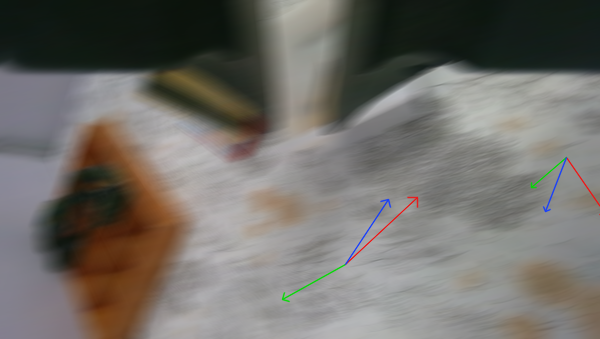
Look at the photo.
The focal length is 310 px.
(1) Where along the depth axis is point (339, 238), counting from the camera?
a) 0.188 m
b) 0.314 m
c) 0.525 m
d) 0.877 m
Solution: b
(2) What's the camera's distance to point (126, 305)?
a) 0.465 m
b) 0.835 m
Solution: a
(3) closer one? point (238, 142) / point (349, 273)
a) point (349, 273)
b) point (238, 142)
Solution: a
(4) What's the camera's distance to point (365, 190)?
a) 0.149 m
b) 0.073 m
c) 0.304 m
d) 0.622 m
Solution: c
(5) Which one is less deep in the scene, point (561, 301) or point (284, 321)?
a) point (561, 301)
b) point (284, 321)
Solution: a
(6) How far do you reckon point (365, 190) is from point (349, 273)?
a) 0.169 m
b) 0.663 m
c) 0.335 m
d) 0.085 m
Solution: d
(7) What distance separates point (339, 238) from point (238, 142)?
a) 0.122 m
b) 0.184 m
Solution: b
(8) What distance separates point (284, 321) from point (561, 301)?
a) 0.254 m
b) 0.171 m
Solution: a
